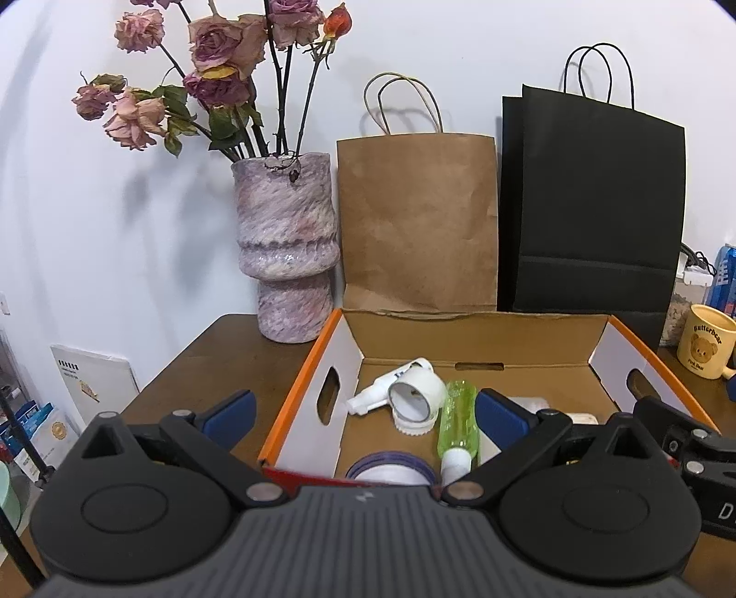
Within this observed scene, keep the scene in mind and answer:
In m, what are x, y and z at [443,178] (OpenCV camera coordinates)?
(0.094, -0.156, 0.389)

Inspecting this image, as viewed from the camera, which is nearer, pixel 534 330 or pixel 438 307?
pixel 534 330

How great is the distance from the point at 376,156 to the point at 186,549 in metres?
0.433

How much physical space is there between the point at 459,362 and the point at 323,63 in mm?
445

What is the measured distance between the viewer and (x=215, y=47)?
0.221 metres

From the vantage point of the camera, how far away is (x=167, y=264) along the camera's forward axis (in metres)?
0.561

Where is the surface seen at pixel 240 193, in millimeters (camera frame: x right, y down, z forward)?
(-148, -134, 371)

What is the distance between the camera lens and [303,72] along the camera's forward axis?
40.7 cm

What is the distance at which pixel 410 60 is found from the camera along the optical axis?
383 millimetres

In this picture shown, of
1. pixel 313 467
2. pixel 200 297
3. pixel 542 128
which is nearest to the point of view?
pixel 313 467

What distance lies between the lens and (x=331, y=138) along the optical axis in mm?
444

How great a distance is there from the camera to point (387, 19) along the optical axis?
0.358 m

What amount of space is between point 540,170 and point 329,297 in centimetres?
31.4

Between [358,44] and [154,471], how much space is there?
1.705ft

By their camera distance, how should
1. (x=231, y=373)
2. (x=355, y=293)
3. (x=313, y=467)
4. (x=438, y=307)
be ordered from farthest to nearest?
(x=355, y=293) > (x=438, y=307) > (x=231, y=373) > (x=313, y=467)

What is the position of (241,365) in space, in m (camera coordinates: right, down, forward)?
(-0.155, 0.072, 0.403)

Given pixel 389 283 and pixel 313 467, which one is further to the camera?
pixel 389 283

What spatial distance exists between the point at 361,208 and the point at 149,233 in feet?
1.364

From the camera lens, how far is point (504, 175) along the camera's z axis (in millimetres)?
395

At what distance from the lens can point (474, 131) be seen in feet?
1.353

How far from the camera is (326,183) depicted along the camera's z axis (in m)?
0.394

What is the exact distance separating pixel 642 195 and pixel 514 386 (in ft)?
0.943
